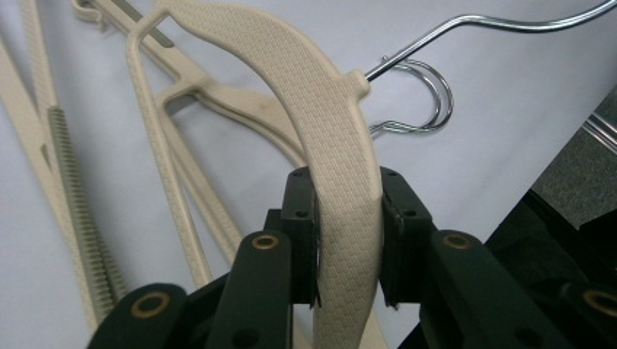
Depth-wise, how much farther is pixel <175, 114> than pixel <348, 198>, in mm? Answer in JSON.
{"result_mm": 86}
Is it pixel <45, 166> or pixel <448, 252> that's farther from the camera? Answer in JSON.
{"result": "pixel <45, 166>"}
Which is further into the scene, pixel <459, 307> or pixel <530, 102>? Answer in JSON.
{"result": "pixel <530, 102>"}
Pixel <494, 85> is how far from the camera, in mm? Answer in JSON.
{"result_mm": 198}
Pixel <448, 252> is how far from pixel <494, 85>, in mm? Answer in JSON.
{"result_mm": 174}
